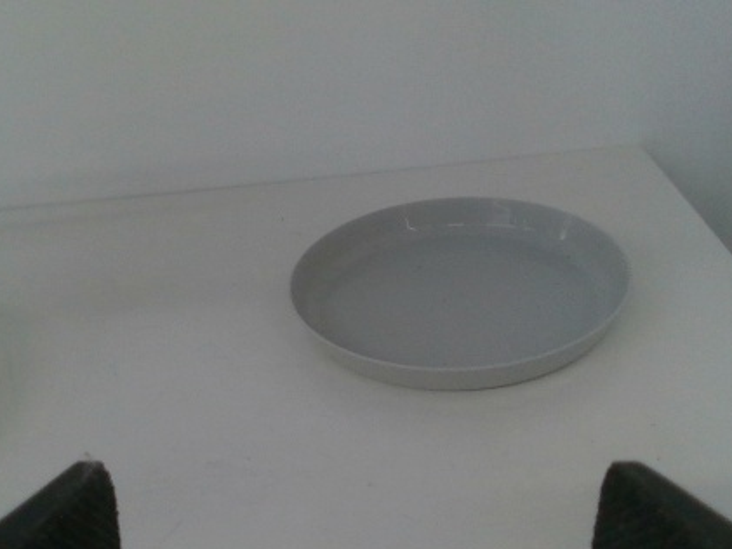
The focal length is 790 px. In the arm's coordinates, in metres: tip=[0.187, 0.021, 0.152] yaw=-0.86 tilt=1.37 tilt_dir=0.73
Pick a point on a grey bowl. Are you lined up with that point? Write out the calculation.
Grey bowl: pixel (463, 285)
Where the gripper would land if lowered straight down: below the picture
Offset right in the picture ~ 0.065 m
Offset up in the picture ~ 0.313 m
Picture right, in the arm's axes = (cos(yaw), sin(yaw)) = (cos(-0.86), sin(-0.86)) = (0.652, -0.758)
Picture up, in the arm's axes = (-sin(yaw), cos(yaw)) = (0.758, 0.652)
Move = offset right * picture right + offset up * picture up = 0.065 * (0.652, -0.758) + 0.313 * (0.758, 0.652) = (0.280, 0.155) m
Target = tip + move = (0.187, 0.021) + (0.280, 0.155) = (0.467, 0.176) m
Length of the move = sqrt(0.280**2 + 0.155**2) = 0.320 m
Lined up (within 0.02 m)? 0.320 >= 0.02, so no
